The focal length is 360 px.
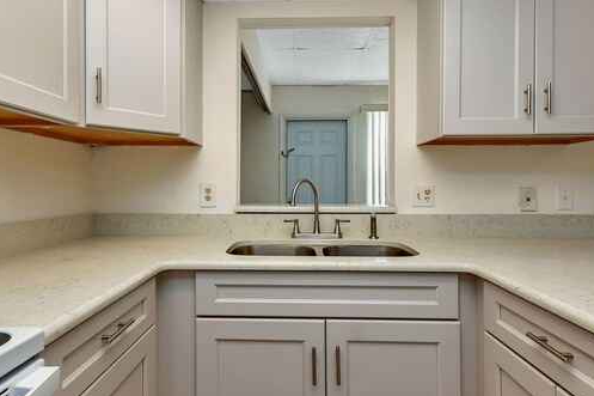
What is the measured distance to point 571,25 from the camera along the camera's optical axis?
149cm

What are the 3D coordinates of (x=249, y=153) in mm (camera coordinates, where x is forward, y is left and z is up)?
(4252, 571, 524)

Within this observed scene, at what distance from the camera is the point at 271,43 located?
2929 mm

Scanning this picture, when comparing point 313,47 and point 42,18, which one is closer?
point 42,18

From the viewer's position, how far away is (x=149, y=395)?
117cm

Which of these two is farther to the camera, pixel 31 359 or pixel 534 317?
pixel 534 317

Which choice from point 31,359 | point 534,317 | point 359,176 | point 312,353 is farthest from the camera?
point 359,176

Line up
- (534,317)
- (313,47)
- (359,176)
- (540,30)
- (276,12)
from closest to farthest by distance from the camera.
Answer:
(534,317), (540,30), (276,12), (313,47), (359,176)

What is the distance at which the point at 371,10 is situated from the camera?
1824 mm

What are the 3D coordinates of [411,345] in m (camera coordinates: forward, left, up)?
(1.23, -0.38, -0.49)

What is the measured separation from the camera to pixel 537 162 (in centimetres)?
183

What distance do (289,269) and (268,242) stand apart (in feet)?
1.69

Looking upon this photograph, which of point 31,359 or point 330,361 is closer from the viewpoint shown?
point 31,359

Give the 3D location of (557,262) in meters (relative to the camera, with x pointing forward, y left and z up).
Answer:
(1.22, -0.85, -0.21)

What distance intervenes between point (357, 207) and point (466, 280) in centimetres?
70

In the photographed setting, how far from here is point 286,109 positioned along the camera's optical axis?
4.30 metres

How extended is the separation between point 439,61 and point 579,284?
1001 millimetres

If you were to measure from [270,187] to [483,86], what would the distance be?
2.95 metres

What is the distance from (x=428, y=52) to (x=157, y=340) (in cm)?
165

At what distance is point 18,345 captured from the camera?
22.6 inches

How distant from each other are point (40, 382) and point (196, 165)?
1.36 m

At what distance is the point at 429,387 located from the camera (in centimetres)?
123

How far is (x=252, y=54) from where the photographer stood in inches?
105
